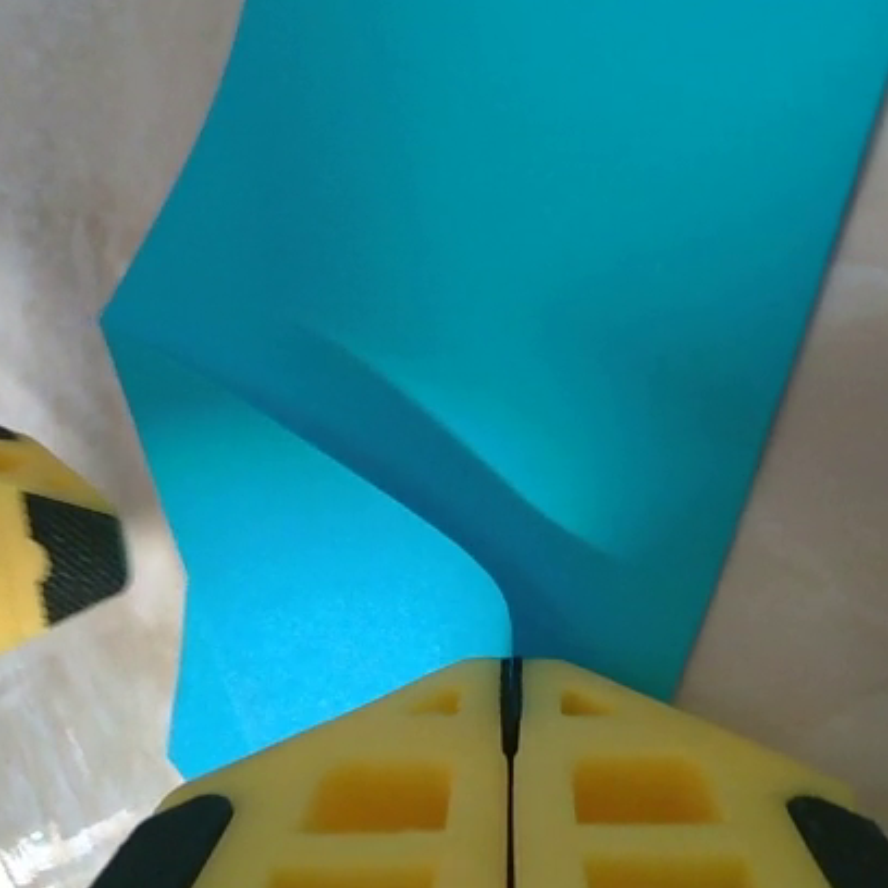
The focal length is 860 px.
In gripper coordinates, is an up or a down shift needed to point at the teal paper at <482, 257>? To aim directly at the teal paper at <482, 257>, the end effector must shift, in its own frame, up.
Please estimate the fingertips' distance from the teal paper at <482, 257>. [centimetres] The separation between the fingertips and the teal paper at <482, 257> measures 5.1 cm.
